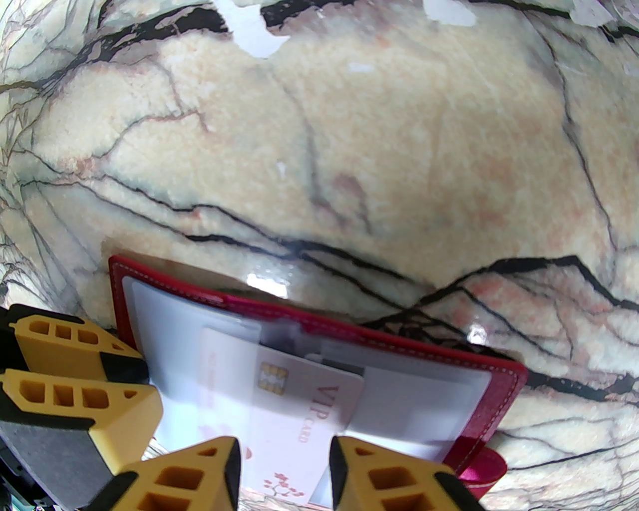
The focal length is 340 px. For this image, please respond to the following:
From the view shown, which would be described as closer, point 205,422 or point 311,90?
point 311,90

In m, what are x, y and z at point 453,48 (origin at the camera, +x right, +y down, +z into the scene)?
(0.042, -0.054, 0.064)

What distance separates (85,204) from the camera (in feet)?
0.402

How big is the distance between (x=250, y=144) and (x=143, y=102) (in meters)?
0.046

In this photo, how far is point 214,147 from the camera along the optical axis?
0.313ft

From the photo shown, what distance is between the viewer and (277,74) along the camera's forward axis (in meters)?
0.082

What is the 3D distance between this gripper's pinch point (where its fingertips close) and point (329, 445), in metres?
0.025

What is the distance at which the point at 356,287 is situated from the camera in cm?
9.4

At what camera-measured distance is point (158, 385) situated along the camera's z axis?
12.8cm

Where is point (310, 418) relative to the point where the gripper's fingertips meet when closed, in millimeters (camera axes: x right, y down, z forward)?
(5, 4, 12)

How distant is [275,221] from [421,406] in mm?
72

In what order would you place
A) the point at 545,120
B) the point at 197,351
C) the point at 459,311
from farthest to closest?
the point at 197,351 > the point at 459,311 > the point at 545,120

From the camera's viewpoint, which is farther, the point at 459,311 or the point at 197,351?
the point at 197,351

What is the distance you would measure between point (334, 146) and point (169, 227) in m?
0.062

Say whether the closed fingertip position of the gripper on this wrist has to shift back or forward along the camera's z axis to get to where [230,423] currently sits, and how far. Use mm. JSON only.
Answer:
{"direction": "forward", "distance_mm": 26}

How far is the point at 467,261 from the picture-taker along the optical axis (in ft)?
0.264

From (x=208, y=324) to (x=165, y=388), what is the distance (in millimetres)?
46

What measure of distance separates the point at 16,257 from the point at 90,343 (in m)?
0.106

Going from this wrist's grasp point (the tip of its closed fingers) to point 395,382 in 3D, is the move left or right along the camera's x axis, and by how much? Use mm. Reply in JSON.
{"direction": "right", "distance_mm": 29}

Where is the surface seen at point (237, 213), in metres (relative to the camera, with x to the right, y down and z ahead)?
(-0.015, -0.013, 0.099)

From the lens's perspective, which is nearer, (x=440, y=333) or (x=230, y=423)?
(x=440, y=333)

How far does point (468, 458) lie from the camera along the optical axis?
0.090 meters

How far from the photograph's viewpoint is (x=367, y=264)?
91 millimetres

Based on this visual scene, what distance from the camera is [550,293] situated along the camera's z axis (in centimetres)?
7.3

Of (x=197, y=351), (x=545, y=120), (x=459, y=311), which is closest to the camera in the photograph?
(x=545, y=120)

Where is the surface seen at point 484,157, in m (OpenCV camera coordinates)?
(0.050, -0.026, 0.071)

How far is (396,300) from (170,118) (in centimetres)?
9.0
